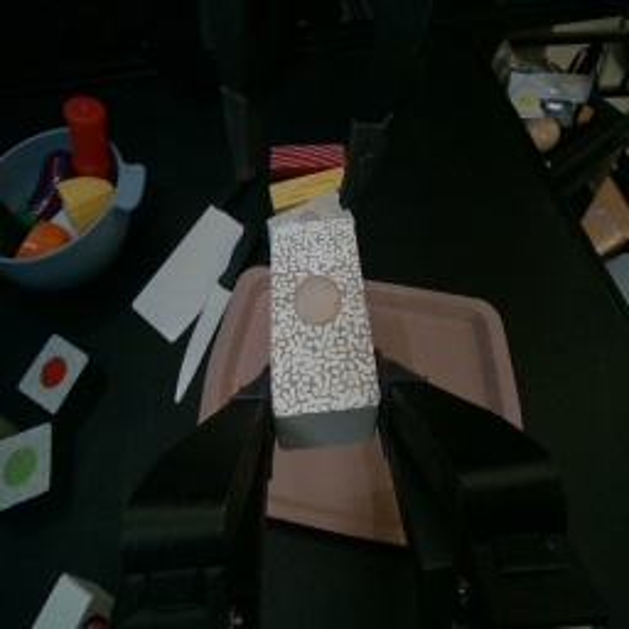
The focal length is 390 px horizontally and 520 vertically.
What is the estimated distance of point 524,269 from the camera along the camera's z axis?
42.5 centimetres

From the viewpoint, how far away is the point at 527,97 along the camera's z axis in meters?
0.777

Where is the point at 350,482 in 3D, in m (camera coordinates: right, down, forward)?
(0.028, 0.101, 0.312)

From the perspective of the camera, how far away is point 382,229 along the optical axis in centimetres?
44.4

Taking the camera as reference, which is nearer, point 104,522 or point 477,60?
point 104,522

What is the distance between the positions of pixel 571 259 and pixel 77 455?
20.73 inches

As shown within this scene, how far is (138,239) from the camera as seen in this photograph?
440 millimetres

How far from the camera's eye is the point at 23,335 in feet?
1.260

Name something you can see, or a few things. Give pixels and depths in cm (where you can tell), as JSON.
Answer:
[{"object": "small white cards", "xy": [52, 374], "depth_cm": 33.9}, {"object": "pink tray", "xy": [468, 369], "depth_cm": 36.1}, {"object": "speckled rice carton", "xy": [325, 332]}]

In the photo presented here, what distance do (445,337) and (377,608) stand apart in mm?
193

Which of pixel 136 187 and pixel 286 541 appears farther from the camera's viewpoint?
pixel 136 187

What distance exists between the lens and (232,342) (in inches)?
14.14

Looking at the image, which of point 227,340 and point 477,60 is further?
point 477,60

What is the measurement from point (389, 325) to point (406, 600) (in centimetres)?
18.2

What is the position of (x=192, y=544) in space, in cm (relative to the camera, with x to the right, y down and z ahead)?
(-2.2, 3.1, 6.9)

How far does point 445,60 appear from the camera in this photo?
23.47 inches

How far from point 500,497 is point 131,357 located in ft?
1.212

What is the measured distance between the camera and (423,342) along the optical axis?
37.5 centimetres
